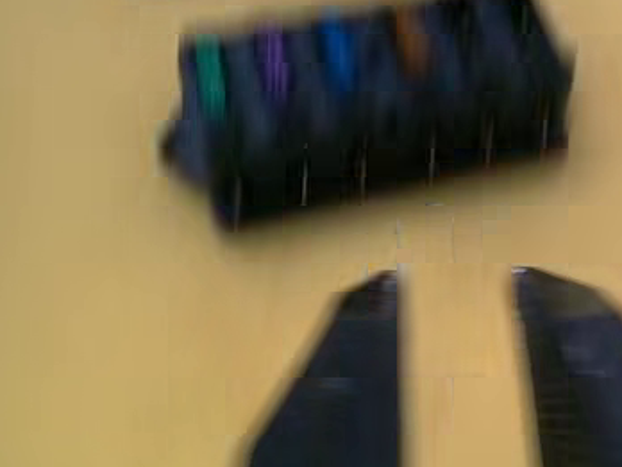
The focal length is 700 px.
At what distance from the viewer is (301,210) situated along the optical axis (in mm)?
178

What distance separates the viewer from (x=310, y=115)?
0.534ft

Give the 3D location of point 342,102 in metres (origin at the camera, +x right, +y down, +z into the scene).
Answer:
(0.008, -0.030, 0.163)

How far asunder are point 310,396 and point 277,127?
4.01 inches

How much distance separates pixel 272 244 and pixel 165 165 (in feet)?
0.129

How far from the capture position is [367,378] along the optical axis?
0.070 metres

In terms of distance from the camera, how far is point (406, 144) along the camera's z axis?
16.8 cm

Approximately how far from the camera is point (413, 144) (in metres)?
0.168

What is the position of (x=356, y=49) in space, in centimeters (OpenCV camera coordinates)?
(1.1, -4.5, 17.0)

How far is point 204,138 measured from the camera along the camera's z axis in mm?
163

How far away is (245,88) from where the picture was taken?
16.7cm

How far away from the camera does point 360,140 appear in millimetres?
165

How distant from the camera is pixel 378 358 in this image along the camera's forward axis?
72 millimetres

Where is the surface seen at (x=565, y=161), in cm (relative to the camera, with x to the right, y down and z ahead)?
(6.8, -1.9, 18.1)
